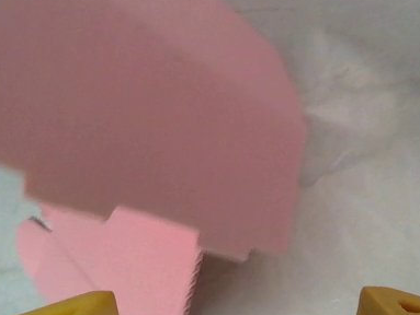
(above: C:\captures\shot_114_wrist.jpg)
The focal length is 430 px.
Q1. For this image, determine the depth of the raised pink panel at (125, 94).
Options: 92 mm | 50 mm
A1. 92 mm

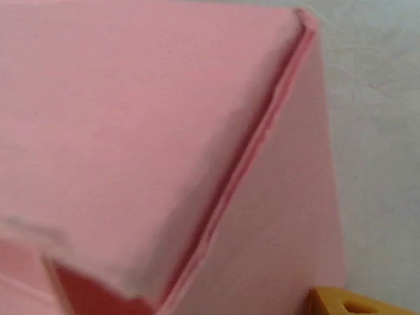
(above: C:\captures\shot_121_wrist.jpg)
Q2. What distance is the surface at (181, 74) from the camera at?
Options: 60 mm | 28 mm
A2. 60 mm

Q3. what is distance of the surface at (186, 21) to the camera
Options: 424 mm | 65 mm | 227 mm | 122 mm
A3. 65 mm

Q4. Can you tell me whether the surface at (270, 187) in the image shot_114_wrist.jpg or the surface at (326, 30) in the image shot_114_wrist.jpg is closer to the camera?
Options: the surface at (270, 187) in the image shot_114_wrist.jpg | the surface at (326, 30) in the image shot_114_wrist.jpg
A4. the surface at (270, 187) in the image shot_114_wrist.jpg

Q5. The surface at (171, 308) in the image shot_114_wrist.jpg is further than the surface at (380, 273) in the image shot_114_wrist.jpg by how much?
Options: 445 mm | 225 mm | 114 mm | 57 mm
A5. 57 mm

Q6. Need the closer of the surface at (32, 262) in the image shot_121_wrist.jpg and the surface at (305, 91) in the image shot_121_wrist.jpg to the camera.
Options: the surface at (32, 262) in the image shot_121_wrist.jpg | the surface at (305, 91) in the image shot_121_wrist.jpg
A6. the surface at (305, 91) in the image shot_121_wrist.jpg

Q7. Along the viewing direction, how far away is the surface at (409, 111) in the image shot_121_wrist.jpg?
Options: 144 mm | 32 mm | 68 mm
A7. 144 mm

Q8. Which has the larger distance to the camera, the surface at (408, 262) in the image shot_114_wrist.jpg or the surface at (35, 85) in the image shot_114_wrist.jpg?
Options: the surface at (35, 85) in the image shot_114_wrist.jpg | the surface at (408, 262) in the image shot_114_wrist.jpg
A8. the surface at (408, 262) in the image shot_114_wrist.jpg

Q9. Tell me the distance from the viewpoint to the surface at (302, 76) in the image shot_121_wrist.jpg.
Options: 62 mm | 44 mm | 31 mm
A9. 62 mm

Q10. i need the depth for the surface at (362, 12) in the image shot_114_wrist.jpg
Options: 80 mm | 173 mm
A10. 173 mm

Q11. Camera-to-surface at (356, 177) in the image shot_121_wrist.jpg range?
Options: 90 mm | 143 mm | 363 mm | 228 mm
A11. 143 mm

